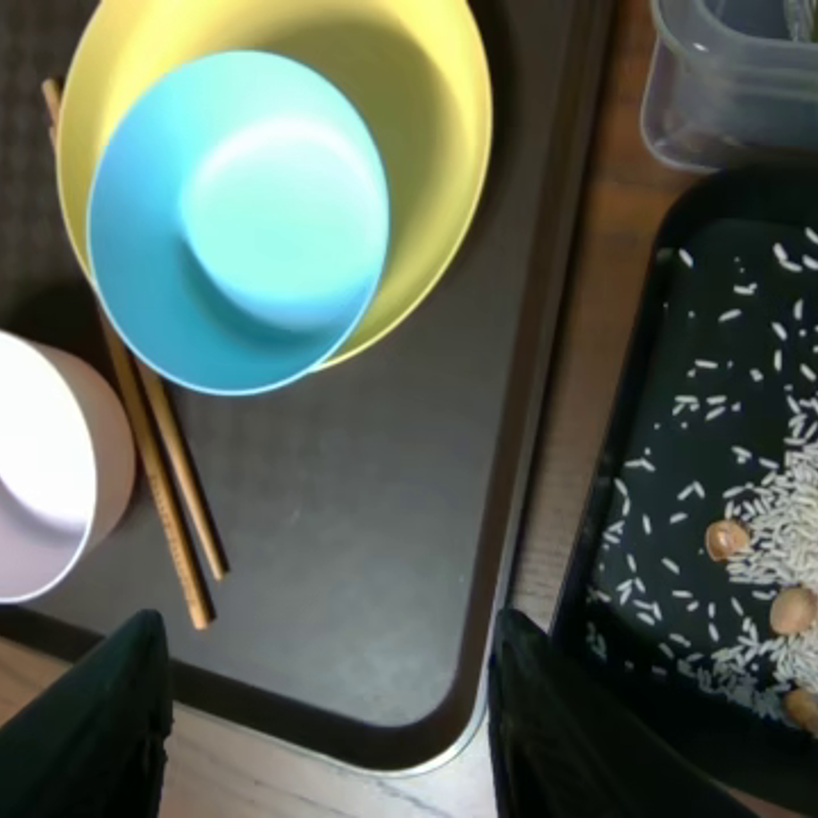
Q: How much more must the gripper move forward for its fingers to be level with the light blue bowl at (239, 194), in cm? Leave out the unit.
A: 24.2
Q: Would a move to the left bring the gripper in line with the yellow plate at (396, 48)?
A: no
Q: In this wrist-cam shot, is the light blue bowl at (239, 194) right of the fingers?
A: no
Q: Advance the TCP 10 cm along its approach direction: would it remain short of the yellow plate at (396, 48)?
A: yes
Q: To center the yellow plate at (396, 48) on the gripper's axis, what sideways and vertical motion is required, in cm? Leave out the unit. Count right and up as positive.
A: [2.8, 7.9]
